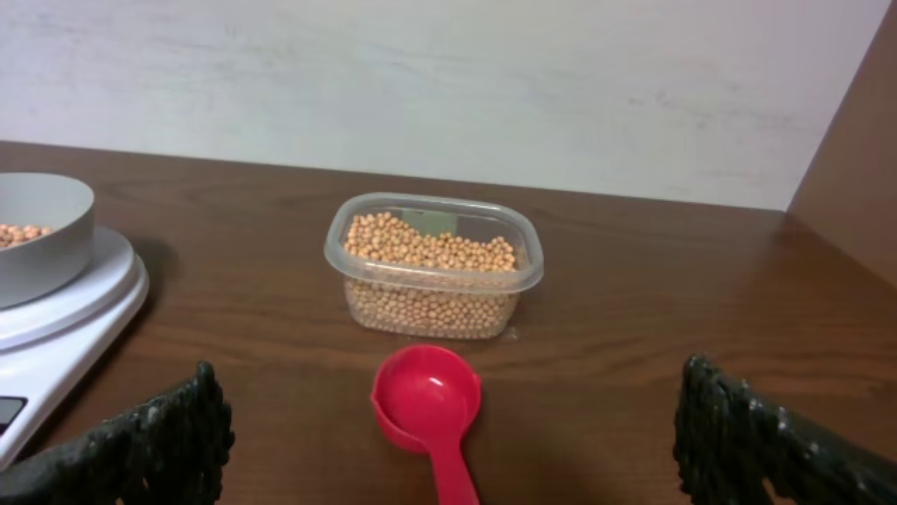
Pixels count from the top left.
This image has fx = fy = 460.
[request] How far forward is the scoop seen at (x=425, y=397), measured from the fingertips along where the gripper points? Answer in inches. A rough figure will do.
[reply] Around 6 in.
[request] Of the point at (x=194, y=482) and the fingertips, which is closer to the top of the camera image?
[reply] The fingertips.
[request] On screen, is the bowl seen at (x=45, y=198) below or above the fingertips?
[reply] Above.
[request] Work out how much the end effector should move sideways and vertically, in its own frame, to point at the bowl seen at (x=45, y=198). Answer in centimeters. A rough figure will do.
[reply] Left by 29 cm / down by 3 cm.
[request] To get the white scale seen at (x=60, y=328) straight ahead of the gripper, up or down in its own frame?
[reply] Down.
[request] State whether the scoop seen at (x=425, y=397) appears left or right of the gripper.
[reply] Left.
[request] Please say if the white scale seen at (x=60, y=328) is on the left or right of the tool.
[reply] Left.
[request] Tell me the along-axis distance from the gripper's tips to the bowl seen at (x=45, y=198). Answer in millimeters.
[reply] Around 240 mm.
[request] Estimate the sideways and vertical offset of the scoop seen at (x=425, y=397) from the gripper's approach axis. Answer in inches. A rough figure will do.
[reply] Left by 1 in / down by 5 in.
